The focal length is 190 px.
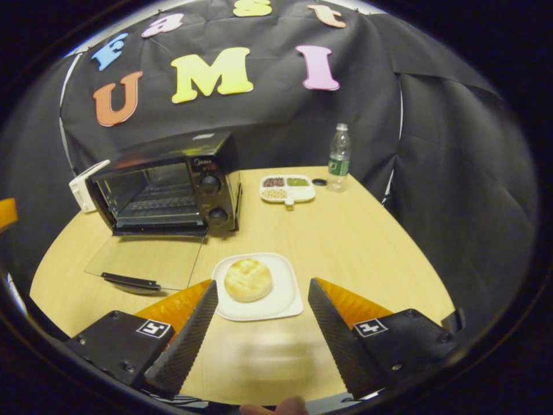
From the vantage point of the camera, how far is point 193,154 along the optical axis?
276 mm

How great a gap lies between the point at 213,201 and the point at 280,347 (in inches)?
11.94

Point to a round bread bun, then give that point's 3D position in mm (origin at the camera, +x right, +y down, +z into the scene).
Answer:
[249, 279], at (-38, 116, 243)

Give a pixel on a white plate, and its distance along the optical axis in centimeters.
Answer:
(284, 302), 24.3 centimeters

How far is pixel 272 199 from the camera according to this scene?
476mm

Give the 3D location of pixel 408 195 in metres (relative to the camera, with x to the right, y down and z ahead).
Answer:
(0.673, -0.075, 0.756)

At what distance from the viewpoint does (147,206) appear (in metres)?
0.41

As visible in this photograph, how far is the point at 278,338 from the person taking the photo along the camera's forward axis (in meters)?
0.19

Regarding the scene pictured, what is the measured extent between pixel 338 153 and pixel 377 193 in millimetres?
631

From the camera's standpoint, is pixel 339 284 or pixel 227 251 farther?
pixel 227 251

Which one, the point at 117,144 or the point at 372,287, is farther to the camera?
the point at 117,144

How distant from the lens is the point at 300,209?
453mm

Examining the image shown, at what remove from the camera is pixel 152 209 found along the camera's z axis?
0.40 metres

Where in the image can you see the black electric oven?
(167,187)

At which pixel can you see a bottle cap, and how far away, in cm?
[319, 182], 56.9 cm

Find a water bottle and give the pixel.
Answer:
(339,157)

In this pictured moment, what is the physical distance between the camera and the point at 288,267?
301 millimetres

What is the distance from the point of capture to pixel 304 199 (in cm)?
47.5

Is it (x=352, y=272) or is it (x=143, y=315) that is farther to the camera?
(x=352, y=272)

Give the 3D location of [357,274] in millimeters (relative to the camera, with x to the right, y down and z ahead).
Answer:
(144, 130, 282)

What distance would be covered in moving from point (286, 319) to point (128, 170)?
406 mm

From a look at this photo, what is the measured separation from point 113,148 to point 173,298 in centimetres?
96.3
